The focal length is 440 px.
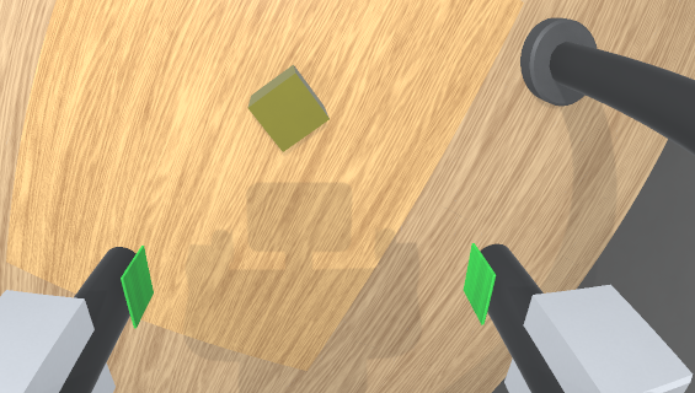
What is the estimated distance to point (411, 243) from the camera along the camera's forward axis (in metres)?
0.473

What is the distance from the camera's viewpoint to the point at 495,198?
466mm

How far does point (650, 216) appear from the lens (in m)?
0.519

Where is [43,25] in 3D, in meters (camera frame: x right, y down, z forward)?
(-0.280, -0.157, 0.314)

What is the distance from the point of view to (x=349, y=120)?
15.83 inches

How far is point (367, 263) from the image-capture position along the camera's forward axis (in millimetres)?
474

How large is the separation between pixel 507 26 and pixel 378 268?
0.288 m

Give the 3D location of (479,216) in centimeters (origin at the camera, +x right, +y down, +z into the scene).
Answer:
(14.6, 2.3, 47.2)

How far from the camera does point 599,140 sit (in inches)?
17.99

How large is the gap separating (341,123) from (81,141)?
254 mm

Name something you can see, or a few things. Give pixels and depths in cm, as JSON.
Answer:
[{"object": "block", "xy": [288, 108], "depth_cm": 34.1}]

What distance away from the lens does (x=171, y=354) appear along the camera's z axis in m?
0.497

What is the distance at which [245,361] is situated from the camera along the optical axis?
20.32 inches
